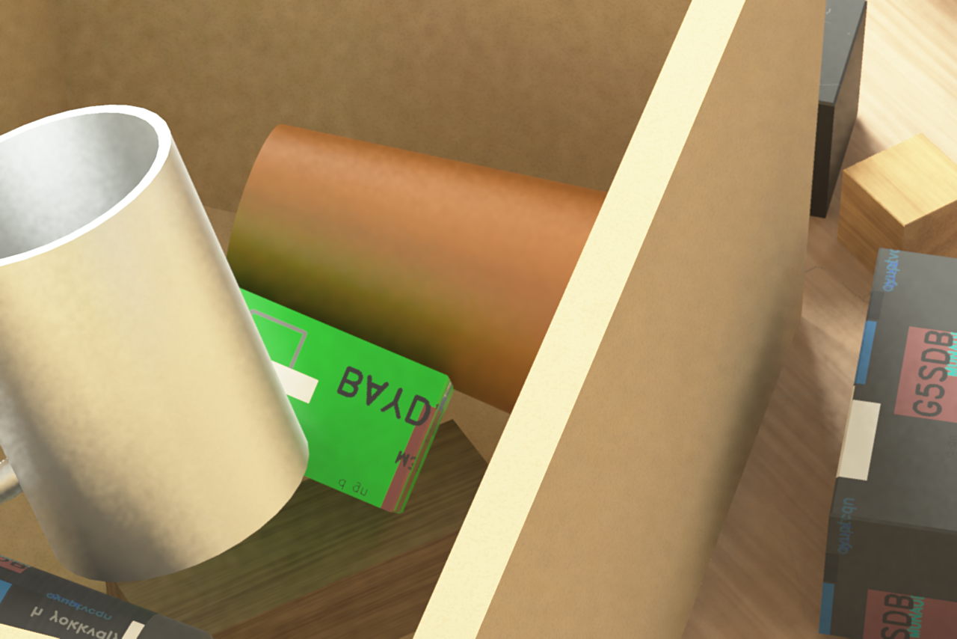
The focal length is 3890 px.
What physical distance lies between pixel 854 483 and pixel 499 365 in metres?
0.112

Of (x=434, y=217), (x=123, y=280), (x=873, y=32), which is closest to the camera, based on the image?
(x=123, y=280)

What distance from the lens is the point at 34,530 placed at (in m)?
1.186

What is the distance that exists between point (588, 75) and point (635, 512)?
20.2 cm

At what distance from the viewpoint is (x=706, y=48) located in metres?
1.014

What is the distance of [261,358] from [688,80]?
0.133 meters

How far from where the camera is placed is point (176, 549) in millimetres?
1009

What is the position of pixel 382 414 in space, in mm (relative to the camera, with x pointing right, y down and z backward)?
(-27, 26, -1075)

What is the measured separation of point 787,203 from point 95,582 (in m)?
0.238

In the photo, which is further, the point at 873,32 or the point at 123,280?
the point at 873,32

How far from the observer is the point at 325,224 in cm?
111.1

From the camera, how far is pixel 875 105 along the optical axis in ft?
4.351

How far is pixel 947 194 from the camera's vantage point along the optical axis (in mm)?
1248

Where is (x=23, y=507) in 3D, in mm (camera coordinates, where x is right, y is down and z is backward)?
(-140, 58, -1193)

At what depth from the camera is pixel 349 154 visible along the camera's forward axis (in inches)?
44.20

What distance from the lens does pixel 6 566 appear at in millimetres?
1002
